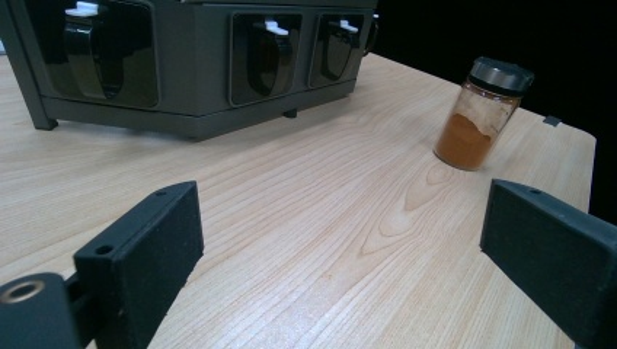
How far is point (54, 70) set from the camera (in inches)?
10.12

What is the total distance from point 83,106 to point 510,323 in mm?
375

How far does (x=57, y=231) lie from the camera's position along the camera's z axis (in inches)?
7.95

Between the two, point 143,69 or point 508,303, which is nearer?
point 508,303

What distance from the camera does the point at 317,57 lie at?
356 millimetres

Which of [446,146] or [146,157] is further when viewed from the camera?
[446,146]

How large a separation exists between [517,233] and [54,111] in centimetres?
35.4

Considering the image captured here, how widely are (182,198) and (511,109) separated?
1.109 ft

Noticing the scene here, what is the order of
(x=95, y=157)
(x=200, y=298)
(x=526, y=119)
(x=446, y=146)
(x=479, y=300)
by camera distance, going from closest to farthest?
(x=200, y=298) < (x=479, y=300) < (x=95, y=157) < (x=446, y=146) < (x=526, y=119)

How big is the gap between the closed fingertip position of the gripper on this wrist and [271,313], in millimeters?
104

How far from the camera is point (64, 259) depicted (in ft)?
0.612

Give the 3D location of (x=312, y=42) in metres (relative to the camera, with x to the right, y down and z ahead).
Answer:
(0.003, -0.142, 0.338)

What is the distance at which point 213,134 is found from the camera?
333 mm

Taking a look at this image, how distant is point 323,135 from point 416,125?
14.6 centimetres

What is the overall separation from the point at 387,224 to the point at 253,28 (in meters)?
0.204

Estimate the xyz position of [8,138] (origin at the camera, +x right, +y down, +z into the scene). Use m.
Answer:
(-0.261, -0.032, 0.273)

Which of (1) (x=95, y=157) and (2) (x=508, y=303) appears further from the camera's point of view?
(1) (x=95, y=157)

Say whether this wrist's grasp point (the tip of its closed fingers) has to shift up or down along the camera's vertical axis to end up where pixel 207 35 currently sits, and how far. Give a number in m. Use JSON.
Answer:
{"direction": "up", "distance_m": 0.119}

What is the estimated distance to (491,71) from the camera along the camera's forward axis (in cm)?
29.5

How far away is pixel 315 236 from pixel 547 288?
17.3 centimetres

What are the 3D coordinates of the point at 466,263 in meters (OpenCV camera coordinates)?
(0.121, 0.068, 0.242)

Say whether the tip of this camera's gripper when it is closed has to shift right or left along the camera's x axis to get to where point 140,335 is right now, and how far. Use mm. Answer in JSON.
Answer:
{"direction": "left", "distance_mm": 45}

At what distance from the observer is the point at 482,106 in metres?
0.312

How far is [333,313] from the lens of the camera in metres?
0.189

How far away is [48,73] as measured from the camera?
258 mm

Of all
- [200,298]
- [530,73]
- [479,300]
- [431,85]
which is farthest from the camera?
[431,85]

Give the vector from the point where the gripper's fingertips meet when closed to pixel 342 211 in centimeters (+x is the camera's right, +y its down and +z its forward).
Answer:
(1.9, 2.4, 15.7)
